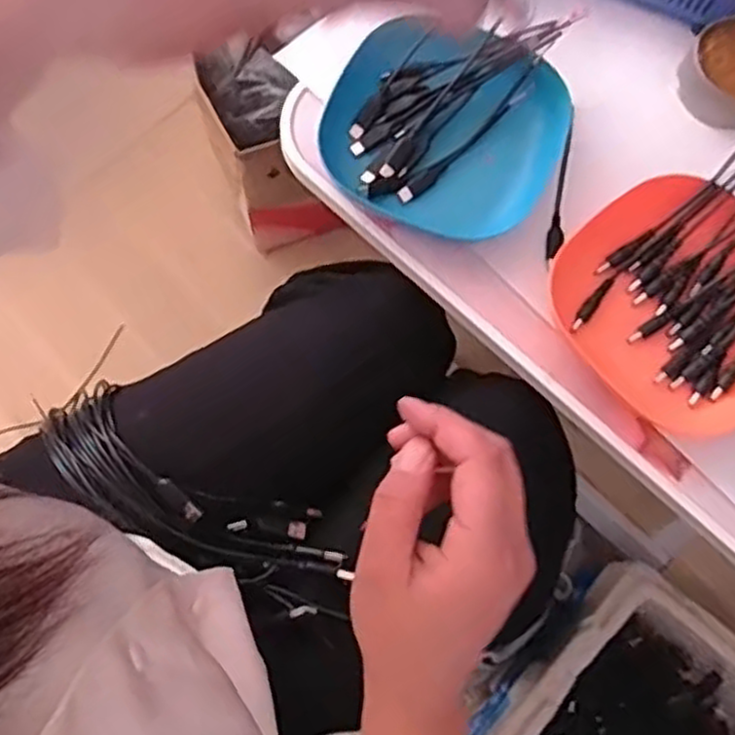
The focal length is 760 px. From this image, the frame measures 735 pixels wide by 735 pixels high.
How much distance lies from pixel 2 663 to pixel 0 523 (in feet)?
0.178

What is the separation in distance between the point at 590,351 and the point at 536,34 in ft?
0.642

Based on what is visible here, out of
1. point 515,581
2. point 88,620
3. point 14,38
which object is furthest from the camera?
point 515,581

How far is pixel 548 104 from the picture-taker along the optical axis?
487 mm

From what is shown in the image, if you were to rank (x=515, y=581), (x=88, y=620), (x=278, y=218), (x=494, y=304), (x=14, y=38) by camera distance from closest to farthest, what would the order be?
(x=14, y=38) < (x=88, y=620) < (x=515, y=581) < (x=494, y=304) < (x=278, y=218)

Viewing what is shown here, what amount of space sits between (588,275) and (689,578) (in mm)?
524

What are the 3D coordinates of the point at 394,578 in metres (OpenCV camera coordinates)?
(0.011, 0.089, 0.321)

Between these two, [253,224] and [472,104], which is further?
[253,224]

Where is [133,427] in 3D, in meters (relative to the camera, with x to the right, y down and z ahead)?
(-0.161, 0.042, 0.514)

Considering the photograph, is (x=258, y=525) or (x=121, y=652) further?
(x=258, y=525)

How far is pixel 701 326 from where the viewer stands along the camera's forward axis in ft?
1.507

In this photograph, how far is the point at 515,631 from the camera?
79.8 centimetres

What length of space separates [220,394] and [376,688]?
24.5 cm

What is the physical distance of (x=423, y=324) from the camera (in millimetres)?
510

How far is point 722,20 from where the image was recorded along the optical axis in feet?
1.645

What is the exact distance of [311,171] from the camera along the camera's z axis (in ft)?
1.604

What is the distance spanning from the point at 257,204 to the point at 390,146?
1.621ft

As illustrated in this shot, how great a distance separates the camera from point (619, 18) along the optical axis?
0.514m

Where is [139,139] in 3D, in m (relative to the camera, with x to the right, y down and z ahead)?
(-0.322, -0.320, 1.060)

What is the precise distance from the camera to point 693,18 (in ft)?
1.669

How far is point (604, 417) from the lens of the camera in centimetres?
45.2

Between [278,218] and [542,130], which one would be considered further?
[278,218]
